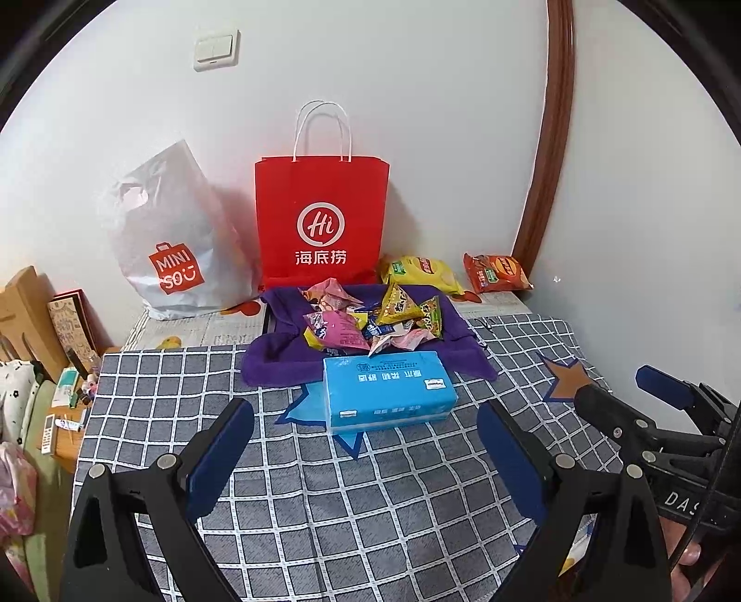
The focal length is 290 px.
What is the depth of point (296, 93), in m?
0.397
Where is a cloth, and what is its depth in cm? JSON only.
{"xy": [276, 366], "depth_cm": 36.2}
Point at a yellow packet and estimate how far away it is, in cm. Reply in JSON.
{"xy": [397, 306], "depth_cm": 44.9}
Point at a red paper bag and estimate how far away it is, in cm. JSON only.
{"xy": [320, 208], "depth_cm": 46.1}
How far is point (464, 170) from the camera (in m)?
0.576
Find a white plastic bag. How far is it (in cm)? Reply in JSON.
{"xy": [173, 241], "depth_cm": 37.6}
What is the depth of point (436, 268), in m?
0.638
